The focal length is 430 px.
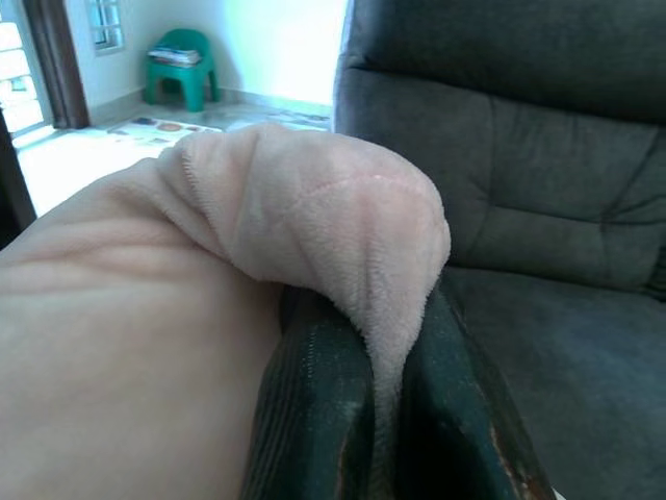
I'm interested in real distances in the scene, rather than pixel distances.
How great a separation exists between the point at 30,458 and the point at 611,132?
0.939m

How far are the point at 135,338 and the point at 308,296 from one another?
4.7 cm

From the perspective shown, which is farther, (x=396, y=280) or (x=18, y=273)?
(x=18, y=273)

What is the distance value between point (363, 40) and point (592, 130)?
454mm

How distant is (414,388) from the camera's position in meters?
0.058

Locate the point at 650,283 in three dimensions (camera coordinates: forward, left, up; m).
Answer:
(0.844, -0.625, -0.071)

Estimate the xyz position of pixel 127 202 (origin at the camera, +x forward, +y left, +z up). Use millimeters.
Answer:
(109, 54, 12)

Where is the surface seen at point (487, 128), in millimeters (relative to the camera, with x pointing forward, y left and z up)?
(769, -272, 217)

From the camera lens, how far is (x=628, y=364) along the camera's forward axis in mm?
610

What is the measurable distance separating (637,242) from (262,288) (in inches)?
36.74

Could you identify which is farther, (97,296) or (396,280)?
(97,296)

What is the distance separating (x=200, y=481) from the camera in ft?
0.261

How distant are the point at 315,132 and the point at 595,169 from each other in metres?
0.853

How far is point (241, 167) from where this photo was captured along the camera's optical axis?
9.4cm

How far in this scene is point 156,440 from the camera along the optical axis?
84 millimetres

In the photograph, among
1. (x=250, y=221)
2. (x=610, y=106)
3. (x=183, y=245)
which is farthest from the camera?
(x=610, y=106)

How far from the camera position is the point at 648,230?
814 millimetres

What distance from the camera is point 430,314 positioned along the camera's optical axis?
0.066 m

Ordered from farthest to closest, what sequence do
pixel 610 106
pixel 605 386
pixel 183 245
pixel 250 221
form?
pixel 610 106 → pixel 605 386 → pixel 183 245 → pixel 250 221

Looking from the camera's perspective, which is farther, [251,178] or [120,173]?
[120,173]

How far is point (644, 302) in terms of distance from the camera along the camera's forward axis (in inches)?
31.65

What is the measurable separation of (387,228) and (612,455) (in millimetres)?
572

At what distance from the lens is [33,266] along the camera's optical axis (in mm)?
104
